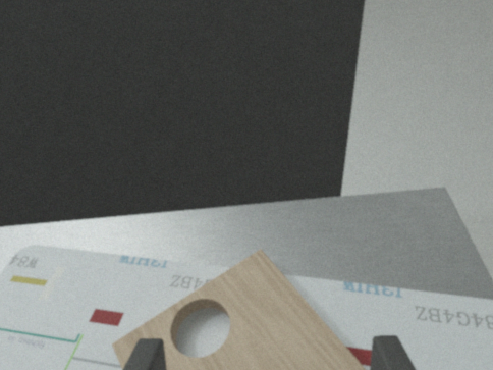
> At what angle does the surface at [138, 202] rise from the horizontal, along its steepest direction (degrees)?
Roughly 90 deg
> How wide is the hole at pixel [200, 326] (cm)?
Roughly 4 cm
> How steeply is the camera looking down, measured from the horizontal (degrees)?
Roughly 46 deg
